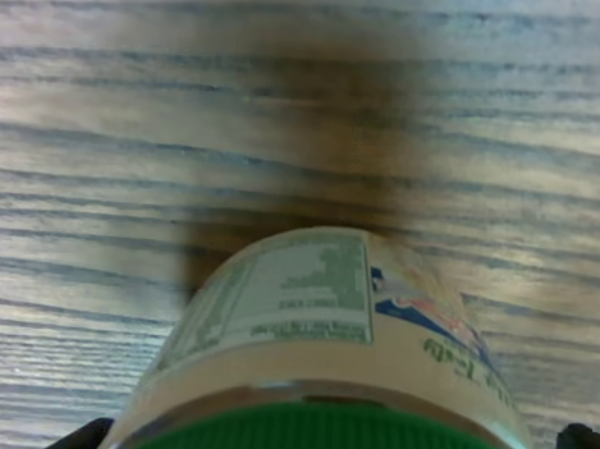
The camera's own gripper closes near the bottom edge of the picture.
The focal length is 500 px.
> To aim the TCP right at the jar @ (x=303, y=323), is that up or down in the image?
Up.
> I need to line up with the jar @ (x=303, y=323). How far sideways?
0.2 in left.
